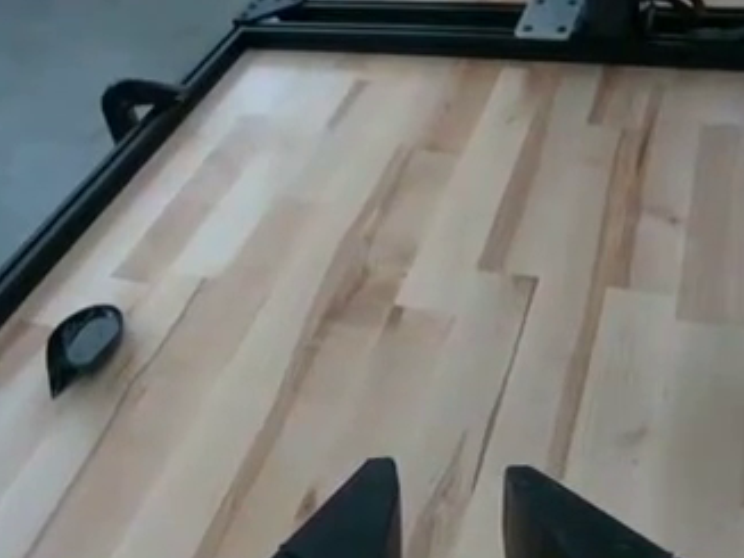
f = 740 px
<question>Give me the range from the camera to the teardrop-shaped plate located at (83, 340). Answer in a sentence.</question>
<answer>The z-distance from the camera to the teardrop-shaped plate located at (83, 340) is 489 millimeters.</answer>
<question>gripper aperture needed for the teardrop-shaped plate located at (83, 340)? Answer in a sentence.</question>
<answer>A gripper closing on the teardrop-shaped plate located at (83, 340) needs an opening of about 56 millimeters.</answer>
